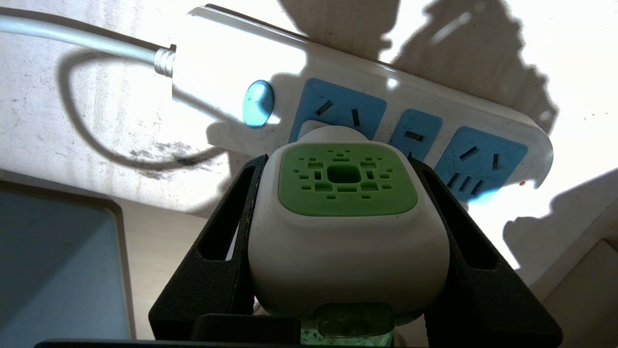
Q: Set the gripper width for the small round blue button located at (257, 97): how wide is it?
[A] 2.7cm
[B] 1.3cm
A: [B] 1.3cm
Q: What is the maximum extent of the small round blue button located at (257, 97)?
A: 2.1cm
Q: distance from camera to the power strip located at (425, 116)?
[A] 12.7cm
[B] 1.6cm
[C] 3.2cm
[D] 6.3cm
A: [A] 12.7cm
